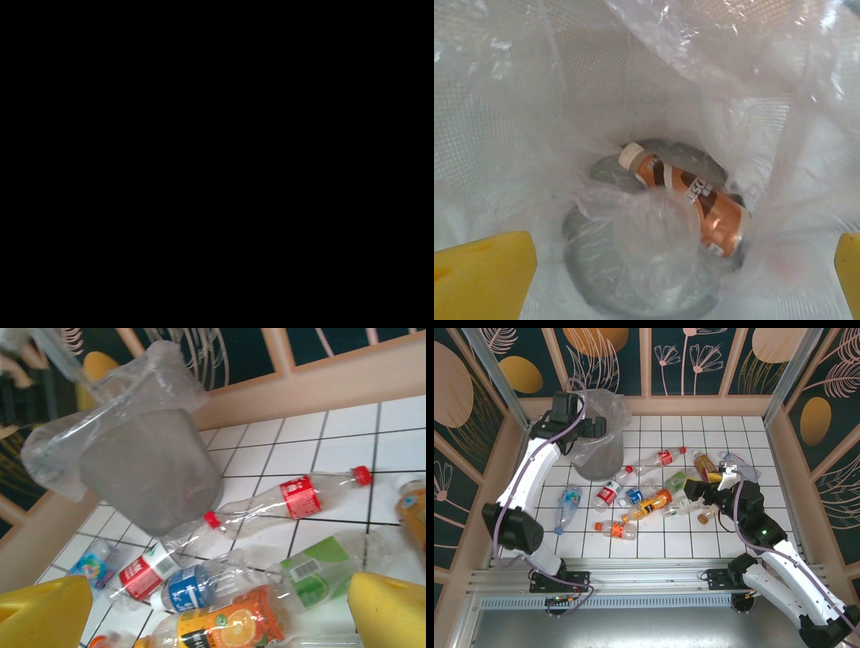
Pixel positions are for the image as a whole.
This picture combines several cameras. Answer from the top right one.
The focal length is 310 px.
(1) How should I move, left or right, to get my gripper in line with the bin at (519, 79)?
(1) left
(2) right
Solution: 1
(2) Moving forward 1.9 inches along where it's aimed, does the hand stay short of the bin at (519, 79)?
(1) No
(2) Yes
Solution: 2
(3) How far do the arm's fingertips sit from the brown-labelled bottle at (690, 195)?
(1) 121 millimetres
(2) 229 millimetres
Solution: 2
